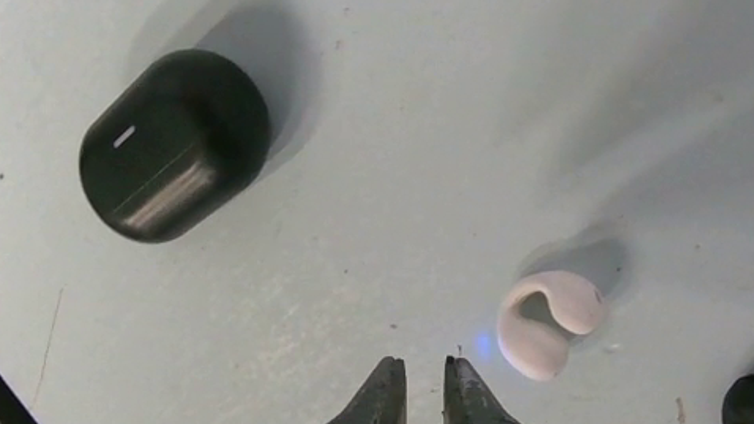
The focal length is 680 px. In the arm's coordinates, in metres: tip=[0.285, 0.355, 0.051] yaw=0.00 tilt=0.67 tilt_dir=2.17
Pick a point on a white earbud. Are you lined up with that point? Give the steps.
White earbud: at (535, 345)
Spot straight below the gripper: (481, 314)
Offset right in the picture ~ 0.016 m
Offset up in the picture ~ -0.004 m
Picture right, in the arm's axes = (cos(yaw), sin(yaw)) = (cos(0.00), sin(0.00)) = (1.000, 0.000)
Picture up, in the arm's axes = (-sin(yaw), cos(yaw)) = (0.000, 1.000)
Move = offset right * picture right + offset up * picture up = 0.016 * (1.000, 0.000) + (-0.004) * (0.000, 1.000) = (0.016, -0.004) m
Goal = tip + move = (0.285, 0.355) + (0.016, -0.004) = (0.301, 0.351) m
Length of the move = sqrt(0.016**2 + (-0.004)**2) = 0.016 m
Lined up (within 0.02 m)? 0.016 < 0.02, so yes
